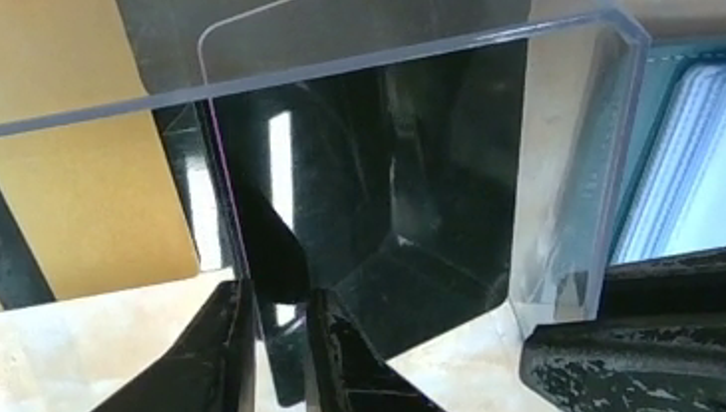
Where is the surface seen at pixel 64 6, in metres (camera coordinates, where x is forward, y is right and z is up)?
(0.145, -0.052, 0.035)

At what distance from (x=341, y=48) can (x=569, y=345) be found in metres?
0.061

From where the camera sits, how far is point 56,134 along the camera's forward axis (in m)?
0.163

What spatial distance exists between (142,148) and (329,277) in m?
0.049

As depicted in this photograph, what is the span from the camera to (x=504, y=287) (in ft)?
0.539

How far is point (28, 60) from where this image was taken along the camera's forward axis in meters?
0.150

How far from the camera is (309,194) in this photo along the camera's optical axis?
5.22 inches

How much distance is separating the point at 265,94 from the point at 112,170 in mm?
63

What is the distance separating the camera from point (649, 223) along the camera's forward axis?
0.679 feet

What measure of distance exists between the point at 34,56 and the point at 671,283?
0.112 m

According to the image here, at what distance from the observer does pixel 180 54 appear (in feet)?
0.392

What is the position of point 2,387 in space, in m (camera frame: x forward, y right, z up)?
(0.223, -0.097, -0.049)

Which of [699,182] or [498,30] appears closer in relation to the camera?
[498,30]

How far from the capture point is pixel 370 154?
0.132 m

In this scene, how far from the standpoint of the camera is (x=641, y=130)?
7.64 inches

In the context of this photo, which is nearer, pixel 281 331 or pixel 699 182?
pixel 281 331

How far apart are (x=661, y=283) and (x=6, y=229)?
128 mm

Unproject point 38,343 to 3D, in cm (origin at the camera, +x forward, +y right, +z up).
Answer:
(21.4, -8.3, -3.5)

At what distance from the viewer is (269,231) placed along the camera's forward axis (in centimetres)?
13.5

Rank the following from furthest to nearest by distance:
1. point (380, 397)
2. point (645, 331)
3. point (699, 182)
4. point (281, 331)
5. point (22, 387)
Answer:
1. point (22, 387)
2. point (699, 182)
3. point (281, 331)
4. point (645, 331)
5. point (380, 397)

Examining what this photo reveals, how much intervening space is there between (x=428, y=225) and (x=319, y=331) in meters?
0.032

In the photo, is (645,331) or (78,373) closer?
(645,331)

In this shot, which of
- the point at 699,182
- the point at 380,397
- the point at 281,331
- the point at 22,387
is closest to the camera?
the point at 380,397
